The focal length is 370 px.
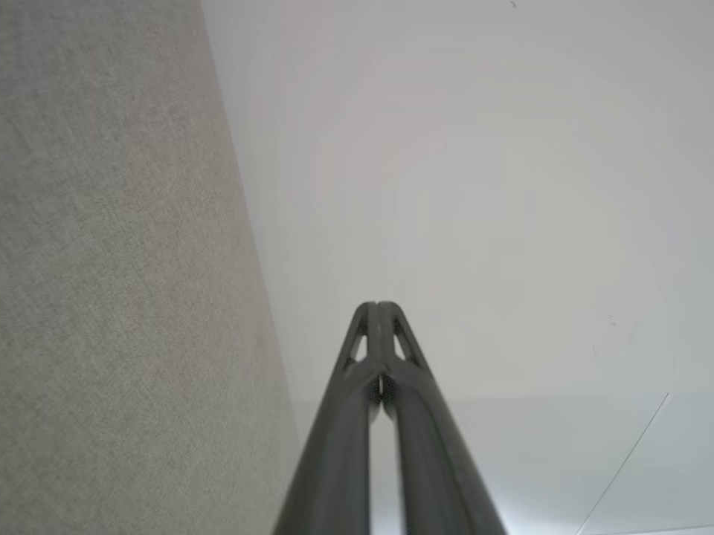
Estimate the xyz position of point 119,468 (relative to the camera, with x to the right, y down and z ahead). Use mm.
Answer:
(-124, 106, 198)

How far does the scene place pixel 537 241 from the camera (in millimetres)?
552

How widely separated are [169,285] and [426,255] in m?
0.42

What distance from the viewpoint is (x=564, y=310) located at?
24.05 inches

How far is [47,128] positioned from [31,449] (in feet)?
0.44

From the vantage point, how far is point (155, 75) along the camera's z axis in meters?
0.22

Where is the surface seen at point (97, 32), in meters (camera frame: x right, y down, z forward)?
(-0.128, -0.117, 0.179)

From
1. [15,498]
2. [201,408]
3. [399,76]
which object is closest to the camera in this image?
[15,498]

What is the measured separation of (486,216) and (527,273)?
12.7 cm

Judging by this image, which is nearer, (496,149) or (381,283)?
(496,149)

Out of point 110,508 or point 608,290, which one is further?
point 608,290

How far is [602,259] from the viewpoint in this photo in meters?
0.55

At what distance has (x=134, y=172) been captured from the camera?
20.7cm

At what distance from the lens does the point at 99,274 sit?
18.3 cm

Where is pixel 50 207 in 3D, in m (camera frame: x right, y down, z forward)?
(-0.129, -0.025, 0.158)

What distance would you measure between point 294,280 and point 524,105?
442 mm

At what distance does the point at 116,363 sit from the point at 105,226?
0.07 metres

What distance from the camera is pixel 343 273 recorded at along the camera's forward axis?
0.62 m

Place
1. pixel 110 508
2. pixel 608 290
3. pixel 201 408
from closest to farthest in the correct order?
pixel 110 508 < pixel 201 408 < pixel 608 290

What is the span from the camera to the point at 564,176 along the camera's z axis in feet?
1.63

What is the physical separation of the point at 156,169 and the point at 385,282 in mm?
441

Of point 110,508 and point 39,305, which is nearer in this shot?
point 39,305

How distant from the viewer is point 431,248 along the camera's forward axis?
579 mm
